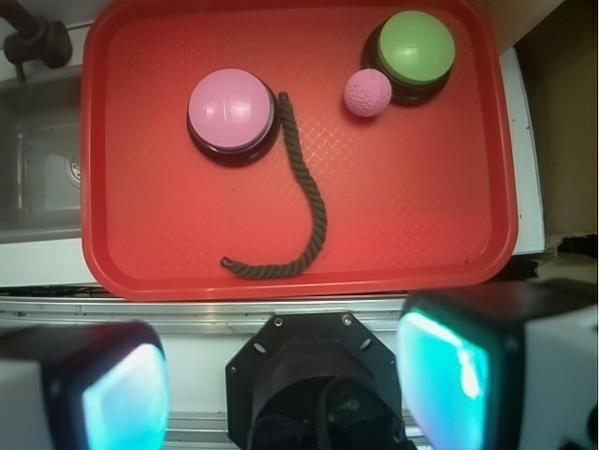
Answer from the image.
quick q: point x=589, y=214 under 4 in from the cam?
No.
So is the green button at x=416, y=48 further from the camera than 7 in, would you say?
Yes.
How far off is the pink ball at x=367, y=92 from whoever took this picture? Use inches.
Somewhere near 10.8 in.
What depth would a depth sensor at the camera report for point x=290, y=94? Use inches.
Approximately 12.0 in.
